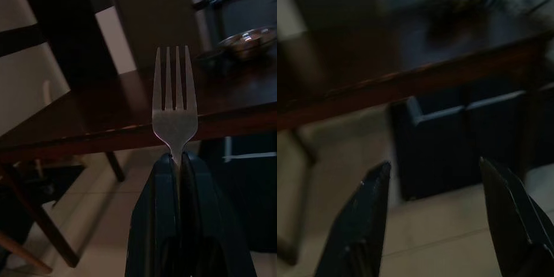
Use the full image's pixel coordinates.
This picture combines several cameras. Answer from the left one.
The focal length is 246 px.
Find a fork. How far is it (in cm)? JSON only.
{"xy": [173, 116], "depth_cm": 11.9}
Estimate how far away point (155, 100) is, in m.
0.131
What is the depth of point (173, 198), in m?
0.075
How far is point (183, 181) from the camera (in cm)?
8.9
